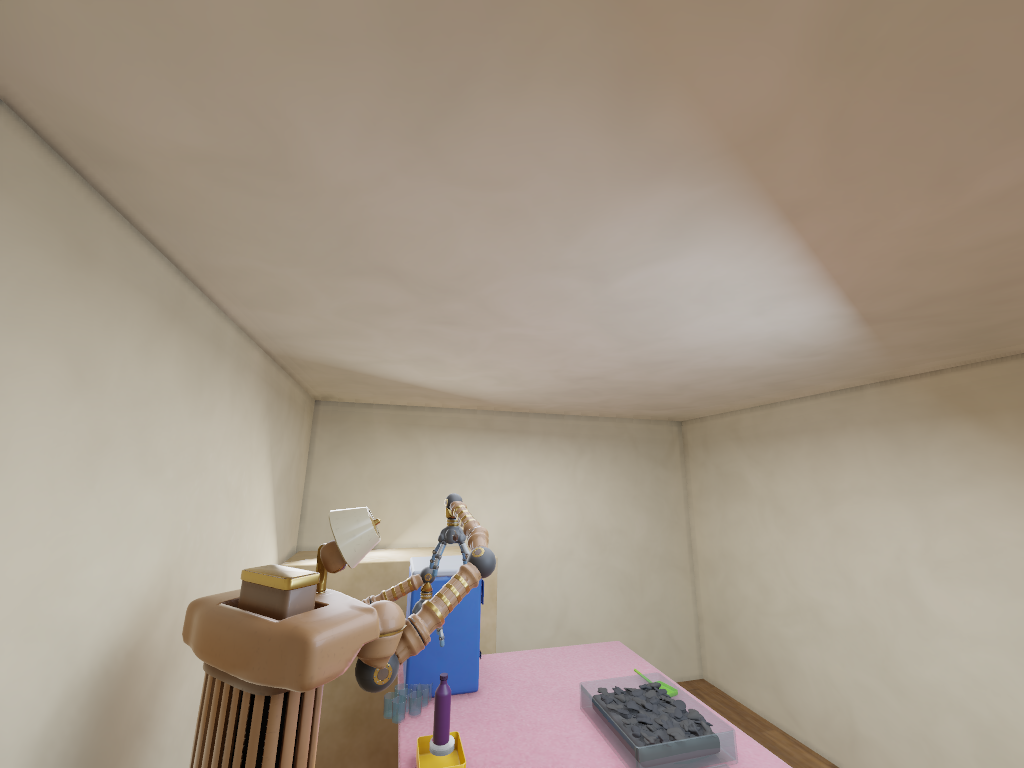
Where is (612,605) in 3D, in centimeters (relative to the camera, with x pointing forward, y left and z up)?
(388.0, -96.9, -213.6)

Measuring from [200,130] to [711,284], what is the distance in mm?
1442

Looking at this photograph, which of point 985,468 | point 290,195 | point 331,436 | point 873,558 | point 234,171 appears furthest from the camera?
point 331,436

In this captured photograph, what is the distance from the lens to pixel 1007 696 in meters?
2.034

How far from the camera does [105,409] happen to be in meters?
1.051

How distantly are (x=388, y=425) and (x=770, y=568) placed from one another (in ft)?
11.476

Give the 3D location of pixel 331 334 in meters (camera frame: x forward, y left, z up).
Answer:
(1.921, 0.862, 0.236)

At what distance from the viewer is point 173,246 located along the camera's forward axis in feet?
3.932

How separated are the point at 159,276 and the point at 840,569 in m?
4.089

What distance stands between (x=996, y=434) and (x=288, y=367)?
13.137 feet

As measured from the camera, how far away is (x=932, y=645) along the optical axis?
2.326 metres

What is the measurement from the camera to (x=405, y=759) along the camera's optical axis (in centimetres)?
168.6

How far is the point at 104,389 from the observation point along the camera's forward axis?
1042 millimetres

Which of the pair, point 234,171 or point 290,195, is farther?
point 290,195

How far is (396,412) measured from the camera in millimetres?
3731

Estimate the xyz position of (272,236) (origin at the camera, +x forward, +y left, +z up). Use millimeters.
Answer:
(1143, 680, 419)

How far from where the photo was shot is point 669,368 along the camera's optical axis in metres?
2.430

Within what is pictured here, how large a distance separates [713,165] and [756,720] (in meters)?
4.307

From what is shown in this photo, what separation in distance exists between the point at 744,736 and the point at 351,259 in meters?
2.638

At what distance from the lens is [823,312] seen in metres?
1.607

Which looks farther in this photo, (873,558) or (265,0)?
(873,558)

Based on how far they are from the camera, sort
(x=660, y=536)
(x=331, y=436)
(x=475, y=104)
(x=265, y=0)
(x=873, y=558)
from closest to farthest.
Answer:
(x=265, y=0) < (x=475, y=104) < (x=873, y=558) < (x=331, y=436) < (x=660, y=536)

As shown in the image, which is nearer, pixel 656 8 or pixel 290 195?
pixel 656 8
